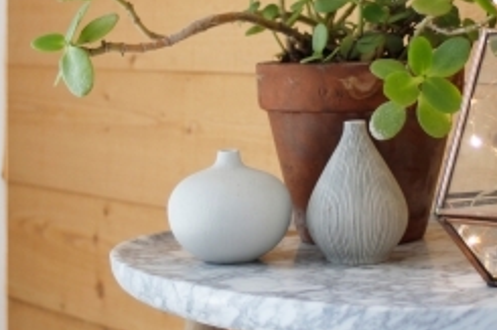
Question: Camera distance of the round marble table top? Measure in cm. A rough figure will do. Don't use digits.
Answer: one hundred twenty-six centimetres

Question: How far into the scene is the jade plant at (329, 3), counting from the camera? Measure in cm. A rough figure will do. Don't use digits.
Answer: one hundred forty-two centimetres

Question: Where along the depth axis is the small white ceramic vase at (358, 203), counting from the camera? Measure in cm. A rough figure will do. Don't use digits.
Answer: one hundred thirty-six centimetres

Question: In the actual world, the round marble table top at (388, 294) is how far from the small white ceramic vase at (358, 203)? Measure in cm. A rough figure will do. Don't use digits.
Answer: eleven centimetres

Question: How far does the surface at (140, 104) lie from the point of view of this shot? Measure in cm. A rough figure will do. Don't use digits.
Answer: two hundred four centimetres

